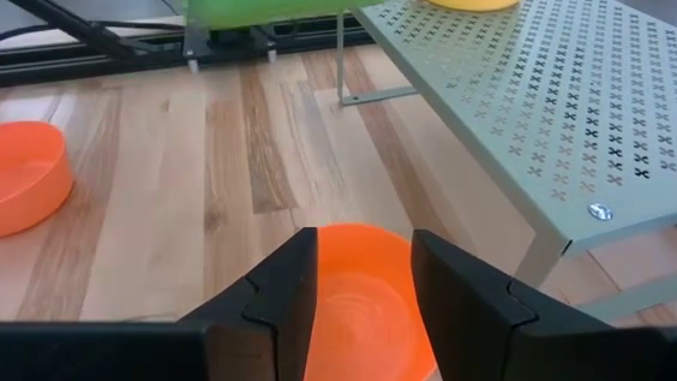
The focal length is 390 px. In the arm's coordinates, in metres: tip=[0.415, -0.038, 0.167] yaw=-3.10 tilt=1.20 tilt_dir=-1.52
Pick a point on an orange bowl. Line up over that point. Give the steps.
Orange bowl: pixel (7, 178)
Spot straight below the gripper: below the picture
Error right in the picture: about -0.332 m
Error up in the picture: about 0.210 m
Picture right, in the arm's axes = (cos(yaw), sin(yaw)) = (cos(-3.10), sin(-3.10)) = (-0.999, -0.042)
Picture up, in the arm's axes = (-sin(yaw), cos(yaw)) = (0.042, -0.999)
Move = error right * picture right + error up * picture up = -0.332 * (-0.999, -0.042) + 0.210 * (0.042, -0.999) = (0.340, -0.196) m
Target = tip + move = (0.415, -0.038) + (0.340, -0.196) = (0.755, -0.234) m
Length of the move = sqrt(0.340^2 + (-0.196)^2) = 0.392 m
Lined up to begin with (within 0.02 m)? 0.392 >= 0.02, so no
